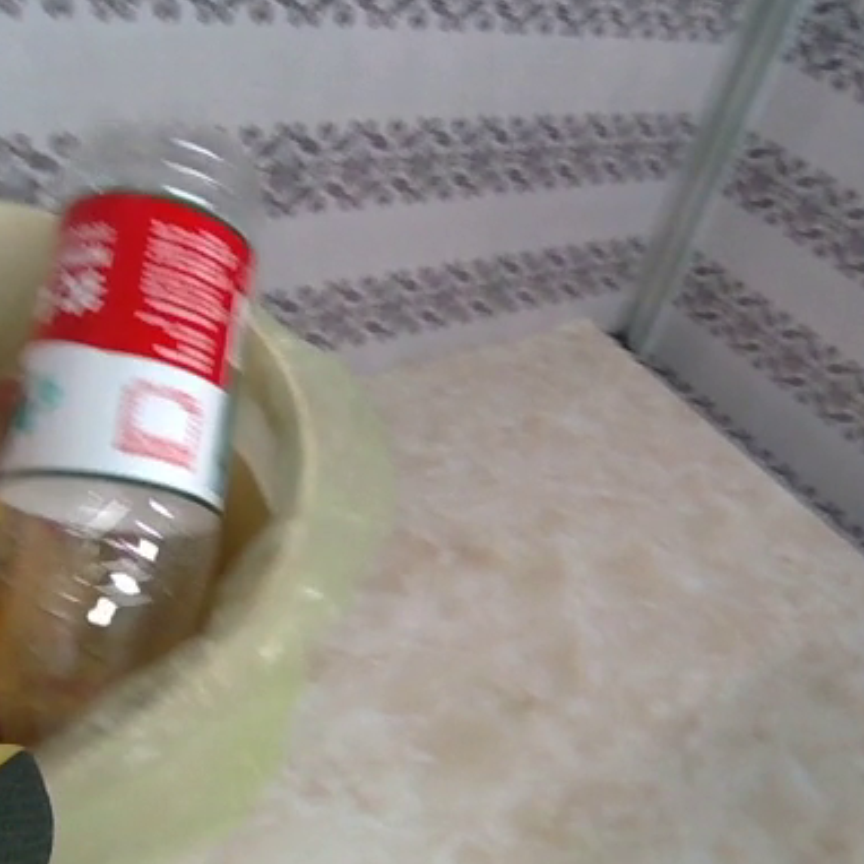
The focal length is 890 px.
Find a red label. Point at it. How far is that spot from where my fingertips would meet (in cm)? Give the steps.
Where the fingertips would meet: at (487, 798), depth: about 9.4 cm
Red label: at (150, 272), depth: about 26.0 cm
Ahead = object depth - fingertip depth = 26.0 - 9.4 = 16.6 cm
Right of the fingertips: about -9.8 cm
Down from the fingertips: about -9.3 cm
Distance = sqrt(ahead^2 + right^2 + down^2) = sqrt(16.6^2 + (-9.8)^2 + (-9.3)^2) = 21.4 cm
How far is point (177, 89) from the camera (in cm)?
53.6
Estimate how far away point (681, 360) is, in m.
0.997
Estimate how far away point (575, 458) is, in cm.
79.7
